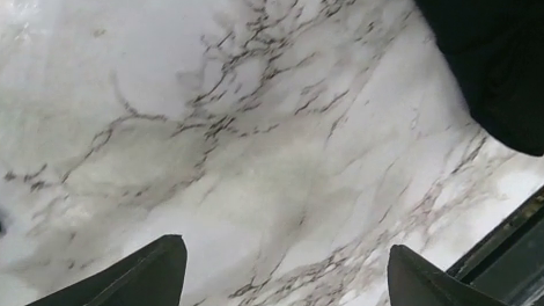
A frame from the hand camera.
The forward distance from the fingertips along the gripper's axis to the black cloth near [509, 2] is 14.0 cm.
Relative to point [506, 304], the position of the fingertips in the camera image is higher.
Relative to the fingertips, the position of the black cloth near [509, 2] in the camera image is higher.
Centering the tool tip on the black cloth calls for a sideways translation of 11.3 cm right.
